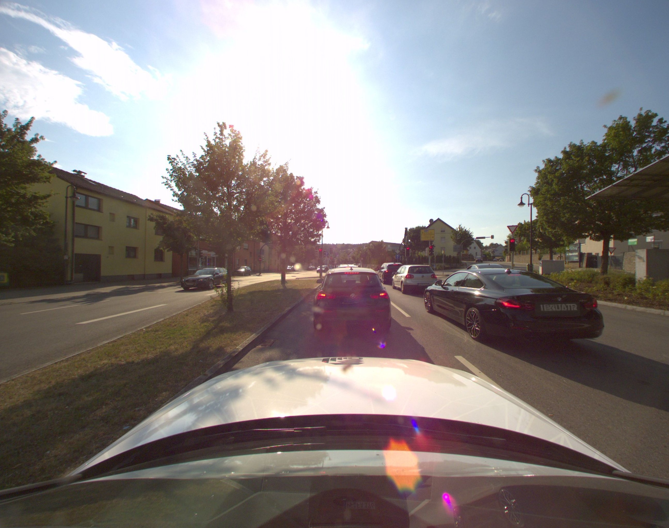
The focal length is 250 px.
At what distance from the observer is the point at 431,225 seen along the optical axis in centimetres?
6938

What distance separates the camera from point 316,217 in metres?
16.6

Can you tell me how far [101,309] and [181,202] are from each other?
5822 mm

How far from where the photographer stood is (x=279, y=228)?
1675cm

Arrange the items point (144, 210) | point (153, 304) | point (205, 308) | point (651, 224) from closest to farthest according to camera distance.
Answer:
point (205, 308) < point (153, 304) < point (651, 224) < point (144, 210)

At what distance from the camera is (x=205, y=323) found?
6.04 metres

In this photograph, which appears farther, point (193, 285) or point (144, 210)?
point (144, 210)

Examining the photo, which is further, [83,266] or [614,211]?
[83,266]

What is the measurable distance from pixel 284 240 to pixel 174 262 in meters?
22.8

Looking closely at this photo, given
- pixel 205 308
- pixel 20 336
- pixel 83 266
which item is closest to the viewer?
pixel 20 336

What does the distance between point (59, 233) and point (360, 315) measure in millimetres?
23822

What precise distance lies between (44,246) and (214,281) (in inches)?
435

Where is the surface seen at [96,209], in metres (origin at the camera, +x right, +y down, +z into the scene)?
(-19.41, -4.20, 20.03)

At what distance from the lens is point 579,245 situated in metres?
36.8

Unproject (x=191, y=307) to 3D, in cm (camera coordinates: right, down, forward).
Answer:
(-494, 149, 835)

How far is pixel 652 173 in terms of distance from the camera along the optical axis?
355 inches

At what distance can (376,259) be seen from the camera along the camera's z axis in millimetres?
67594

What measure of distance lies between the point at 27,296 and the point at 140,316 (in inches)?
453

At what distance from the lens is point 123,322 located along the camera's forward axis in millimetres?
6780

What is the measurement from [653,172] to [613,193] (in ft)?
4.46

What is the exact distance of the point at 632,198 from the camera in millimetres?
10644

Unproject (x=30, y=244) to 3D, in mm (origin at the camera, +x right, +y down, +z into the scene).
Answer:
(-20070, -1141, 16264)

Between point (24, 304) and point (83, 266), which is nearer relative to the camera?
point (24, 304)
